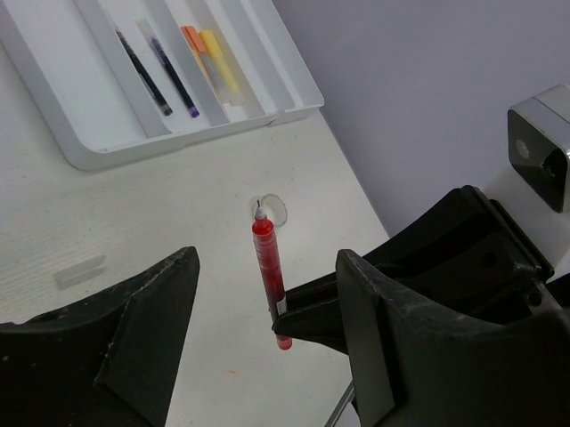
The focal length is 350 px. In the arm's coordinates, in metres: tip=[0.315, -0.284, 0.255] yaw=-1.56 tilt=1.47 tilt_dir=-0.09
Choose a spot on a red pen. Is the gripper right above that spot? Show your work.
Red pen: at (264, 229)
Where the gripper would land: (265, 256)
Error right in the picture ~ -0.009 m
Error up in the picture ~ 0.006 m
Picture right, in the arm's axes = (cos(yaw), sin(yaw)) = (cos(-1.56), sin(-1.56)) = (0.011, -1.000)
Picture up, in the arm's axes = (-sin(yaw), cos(yaw)) = (1.000, 0.011)
Move = error right * picture right + error up * picture up = -0.009 * (0.011, -1.000) + 0.006 * (1.000, 0.011) = (0.006, 0.009) m
New position = tip + move = (0.315, -0.284) + (0.006, 0.009) = (0.321, -0.275) m
Length of the move = sqrt(0.006**2 + 0.009**2) = 0.011 m
Lined up (within 0.02 m)? 0.011 < 0.02, so yes
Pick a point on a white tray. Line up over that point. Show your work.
White tray: at (105, 122)
Where the gripper would land: (265, 256)
Error right in the picture ~ -0.046 m
Error up in the picture ~ 0.217 m
Picture right, in the arm's axes = (cos(yaw), sin(yaw)) = (cos(-1.56), sin(-1.56)) = (0.011, -1.000)
Picture up, in the arm's axes = (-sin(yaw), cos(yaw)) = (1.000, 0.011)
Move = error right * picture right + error up * picture up = -0.046 * (0.011, -1.000) + 0.217 * (1.000, 0.011) = (0.216, 0.048) m
New position = tip + move = (0.315, -0.284) + (0.216, 0.048) = (0.531, -0.236) m
Length of the move = sqrt(0.216**2 + 0.048**2) = 0.221 m
Lined up already (within 0.02 m)? 0.221 >= 0.02, so no
